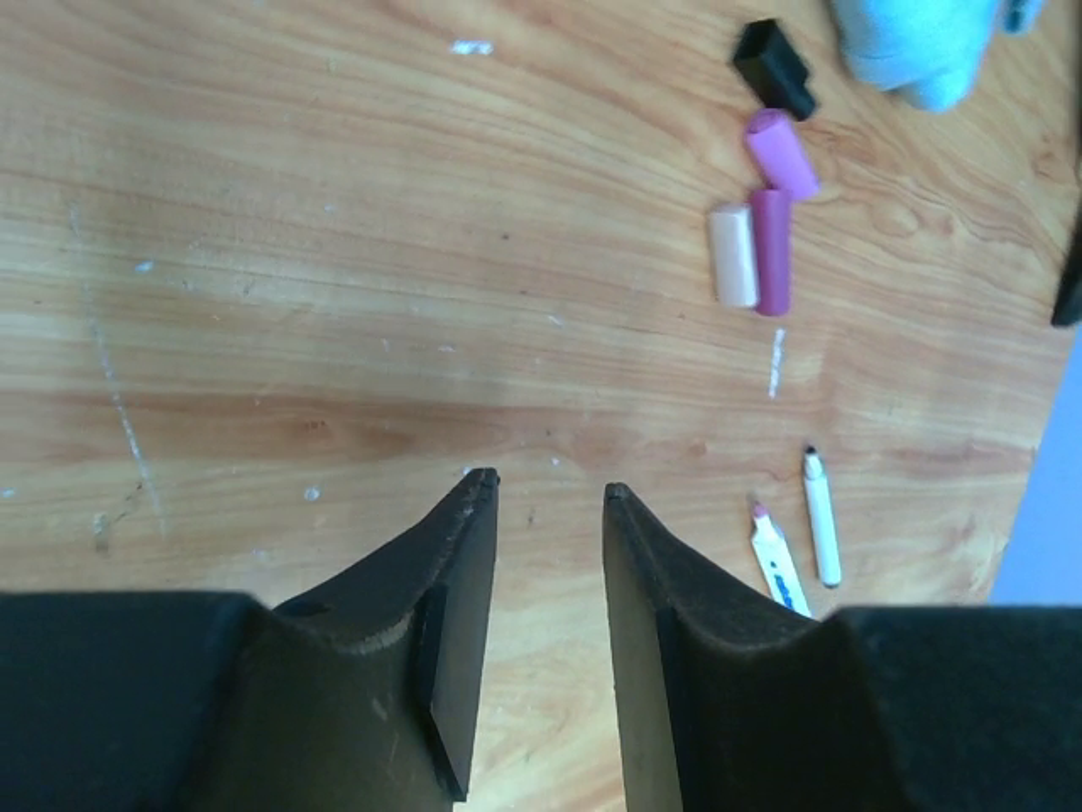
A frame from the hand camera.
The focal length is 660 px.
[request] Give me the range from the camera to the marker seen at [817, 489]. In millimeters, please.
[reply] roughly 277 mm
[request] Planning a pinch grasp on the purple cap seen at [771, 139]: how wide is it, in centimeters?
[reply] roughly 1.4 cm
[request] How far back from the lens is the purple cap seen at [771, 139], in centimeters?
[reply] roughly 19.8 cm
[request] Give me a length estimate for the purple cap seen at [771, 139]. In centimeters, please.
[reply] roughly 3.0 cm
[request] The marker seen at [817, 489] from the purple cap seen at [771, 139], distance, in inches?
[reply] roughly 5.8 in
